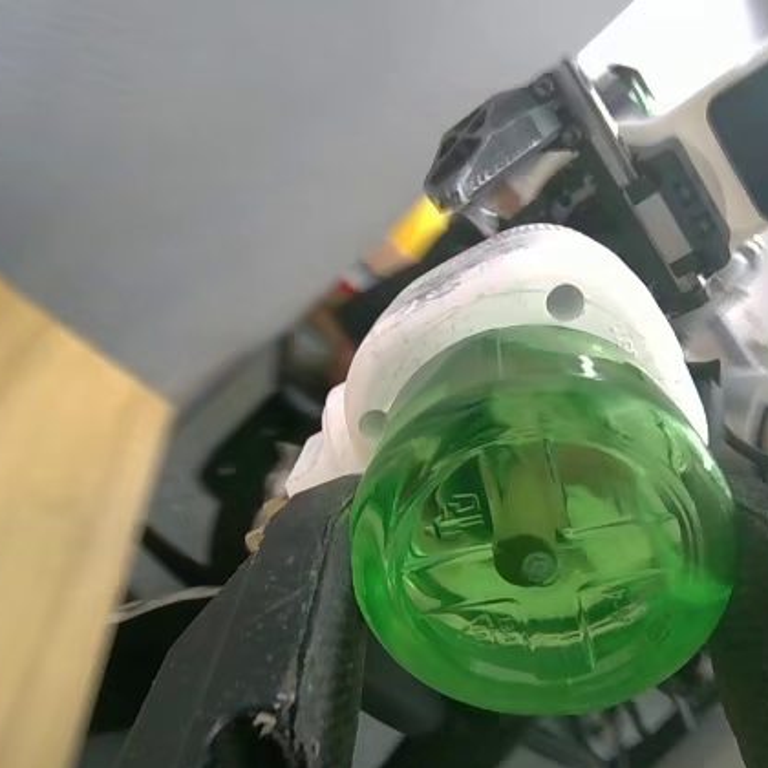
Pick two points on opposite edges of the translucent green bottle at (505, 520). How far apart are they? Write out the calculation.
Real size ≈ 4.0 cm
Edges: (353, 520), (730, 520)
Size in pixels = 730 − 353 = 377 px
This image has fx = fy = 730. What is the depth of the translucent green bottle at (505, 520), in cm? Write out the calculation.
Distance from the camera = focal length × real size ÷ size in pixels = 730 × 4.0 ÷ 377 = 7.7 cm
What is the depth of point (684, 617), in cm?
8.0
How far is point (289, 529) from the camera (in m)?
0.079
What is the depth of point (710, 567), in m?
0.079
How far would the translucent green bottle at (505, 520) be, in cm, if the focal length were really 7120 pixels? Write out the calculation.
Distance from the camera = focal length × real size ÷ size in pixels = 7120 × 4.0 ÷ 377 = 75.5 cm
